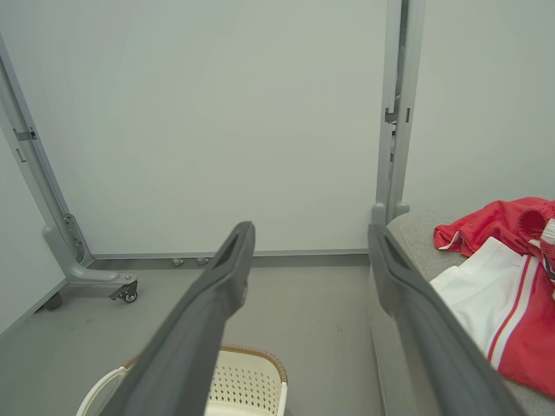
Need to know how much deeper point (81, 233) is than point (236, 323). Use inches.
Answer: 8.3 inches
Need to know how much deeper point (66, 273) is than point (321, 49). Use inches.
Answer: 8.1 inches
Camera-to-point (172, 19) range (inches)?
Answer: 26.5 inches
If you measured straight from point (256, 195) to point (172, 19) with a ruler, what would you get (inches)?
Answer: 18.7 inches
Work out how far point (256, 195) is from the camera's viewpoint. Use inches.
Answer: 32.9 inches
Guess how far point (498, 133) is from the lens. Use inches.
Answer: 26.8 inches
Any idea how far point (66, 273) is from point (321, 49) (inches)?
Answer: 36.9 inches
